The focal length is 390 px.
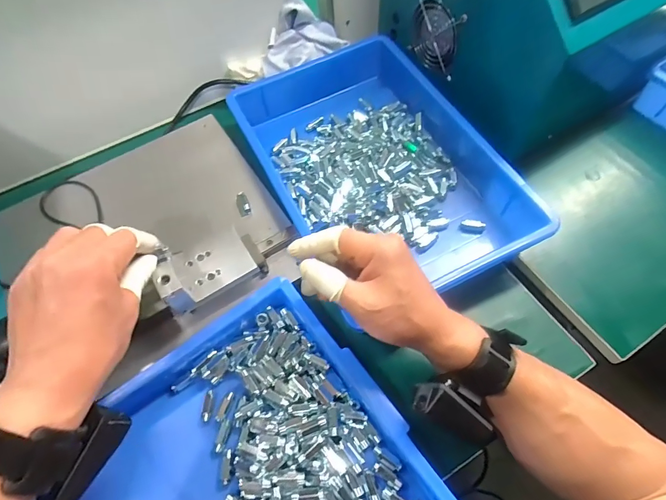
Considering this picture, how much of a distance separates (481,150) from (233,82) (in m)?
0.37

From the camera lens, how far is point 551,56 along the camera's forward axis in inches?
14.98

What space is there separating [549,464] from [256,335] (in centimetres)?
28.7

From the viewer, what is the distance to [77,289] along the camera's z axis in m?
0.26

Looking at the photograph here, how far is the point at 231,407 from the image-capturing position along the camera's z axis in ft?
1.24

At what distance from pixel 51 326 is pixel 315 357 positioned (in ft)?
0.72

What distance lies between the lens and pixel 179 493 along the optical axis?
1.154 ft

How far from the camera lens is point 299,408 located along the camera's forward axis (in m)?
0.36

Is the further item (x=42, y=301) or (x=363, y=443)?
(x=363, y=443)

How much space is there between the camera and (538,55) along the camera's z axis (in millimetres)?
388

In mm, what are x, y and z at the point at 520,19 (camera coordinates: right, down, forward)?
(187, -231, 388)

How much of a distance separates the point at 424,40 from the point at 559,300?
366 millimetres

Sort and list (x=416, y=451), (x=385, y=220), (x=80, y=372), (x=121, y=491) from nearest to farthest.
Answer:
1. (x=80, y=372)
2. (x=416, y=451)
3. (x=121, y=491)
4. (x=385, y=220)

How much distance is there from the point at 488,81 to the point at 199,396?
0.48 meters

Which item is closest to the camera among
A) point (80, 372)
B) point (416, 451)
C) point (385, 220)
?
point (80, 372)

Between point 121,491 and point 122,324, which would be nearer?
point 122,324

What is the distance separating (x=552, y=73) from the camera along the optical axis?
0.40 m

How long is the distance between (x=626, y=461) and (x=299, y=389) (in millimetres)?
270

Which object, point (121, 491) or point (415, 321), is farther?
point (121, 491)

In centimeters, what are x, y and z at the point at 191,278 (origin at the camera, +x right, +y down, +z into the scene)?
(-14.1, 2.9, 38.8)

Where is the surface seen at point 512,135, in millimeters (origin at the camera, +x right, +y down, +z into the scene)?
(214, -137, 463)

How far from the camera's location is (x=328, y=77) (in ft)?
1.85

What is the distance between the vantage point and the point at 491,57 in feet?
1.44
